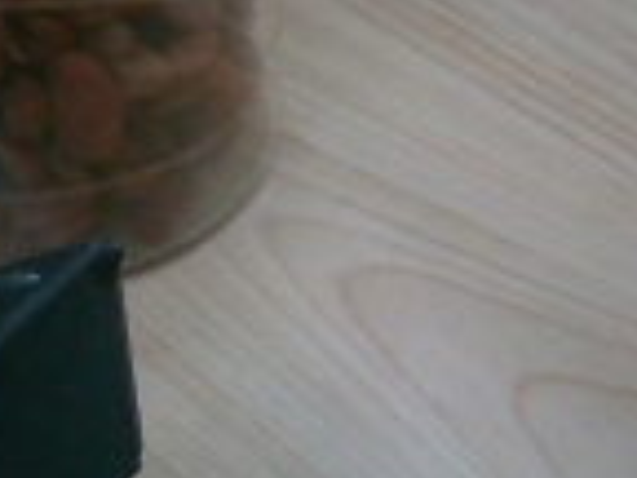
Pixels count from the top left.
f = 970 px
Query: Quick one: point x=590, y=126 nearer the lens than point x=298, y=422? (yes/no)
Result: no
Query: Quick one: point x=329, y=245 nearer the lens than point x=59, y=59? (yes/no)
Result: no
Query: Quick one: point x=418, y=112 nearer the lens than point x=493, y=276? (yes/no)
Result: no
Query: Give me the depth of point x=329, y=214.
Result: 14.9cm from the camera.
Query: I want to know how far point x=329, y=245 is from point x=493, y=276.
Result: That's roughly 2.5cm.
